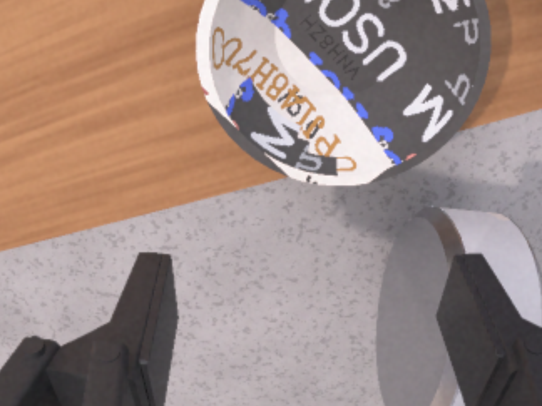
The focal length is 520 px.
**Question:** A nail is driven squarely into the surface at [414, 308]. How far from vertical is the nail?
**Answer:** 90 deg

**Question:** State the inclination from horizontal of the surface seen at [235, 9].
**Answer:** 50 deg

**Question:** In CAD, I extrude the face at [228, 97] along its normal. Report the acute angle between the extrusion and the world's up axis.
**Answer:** 56 deg

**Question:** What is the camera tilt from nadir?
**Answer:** 34 deg

